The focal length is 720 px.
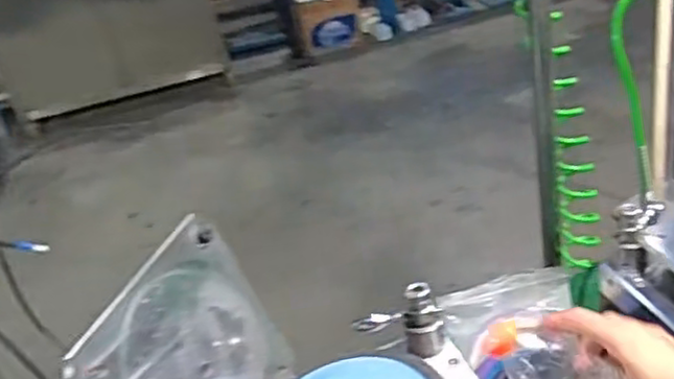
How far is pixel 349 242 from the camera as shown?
2897 millimetres

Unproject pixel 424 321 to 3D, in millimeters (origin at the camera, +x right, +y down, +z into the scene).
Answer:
(75, 112, 604)

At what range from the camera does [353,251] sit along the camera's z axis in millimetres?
2873

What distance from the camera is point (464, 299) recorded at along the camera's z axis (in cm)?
77.0

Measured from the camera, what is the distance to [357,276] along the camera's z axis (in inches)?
111.35

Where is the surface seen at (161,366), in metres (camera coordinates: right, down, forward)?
(-0.111, 0.118, 0.503)

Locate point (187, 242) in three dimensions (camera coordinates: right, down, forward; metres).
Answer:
(-0.101, 0.040, 0.547)

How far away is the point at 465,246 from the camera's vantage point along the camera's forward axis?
226.2cm

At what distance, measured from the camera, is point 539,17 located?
899 millimetres

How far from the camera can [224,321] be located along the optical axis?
565mm

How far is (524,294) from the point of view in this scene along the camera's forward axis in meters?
0.79

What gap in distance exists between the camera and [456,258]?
7.446 ft
